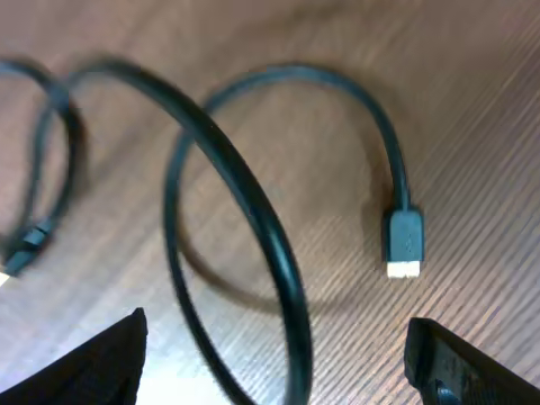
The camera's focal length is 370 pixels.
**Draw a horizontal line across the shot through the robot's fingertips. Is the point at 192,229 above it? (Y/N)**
Y.

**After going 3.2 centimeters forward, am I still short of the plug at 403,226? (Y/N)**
Y.

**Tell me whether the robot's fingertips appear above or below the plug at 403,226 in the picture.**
In the picture, the robot's fingertips are below the plug at 403,226.

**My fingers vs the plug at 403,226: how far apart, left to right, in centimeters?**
4.7 centimeters right, more or less.

